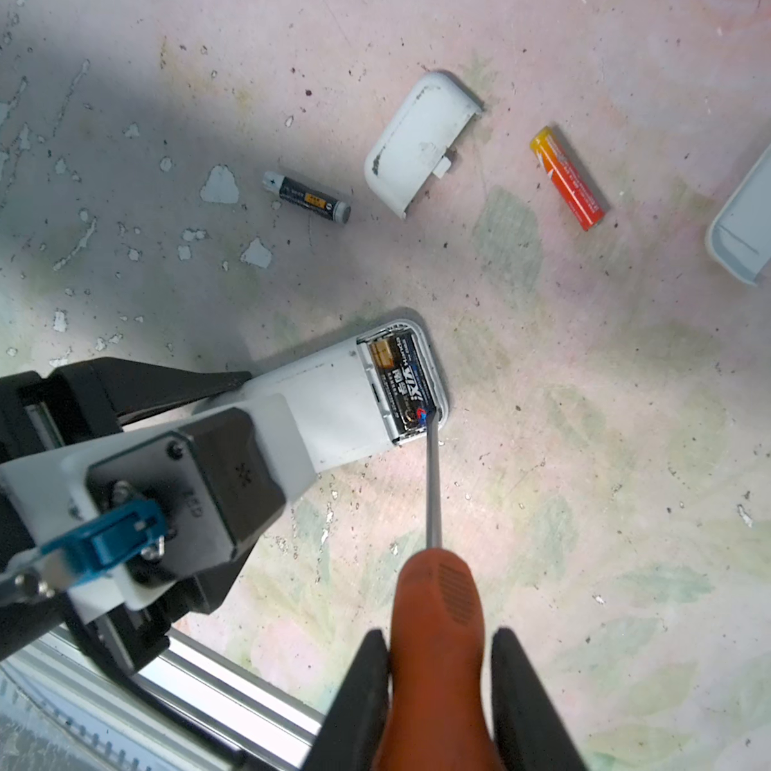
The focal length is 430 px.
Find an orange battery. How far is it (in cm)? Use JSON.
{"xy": [545, 146], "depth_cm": 18.3}
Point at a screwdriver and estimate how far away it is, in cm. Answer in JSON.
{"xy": [434, 734], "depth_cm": 6.8}
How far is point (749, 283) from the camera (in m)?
0.18
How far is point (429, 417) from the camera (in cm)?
21.4
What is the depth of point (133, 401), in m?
0.16
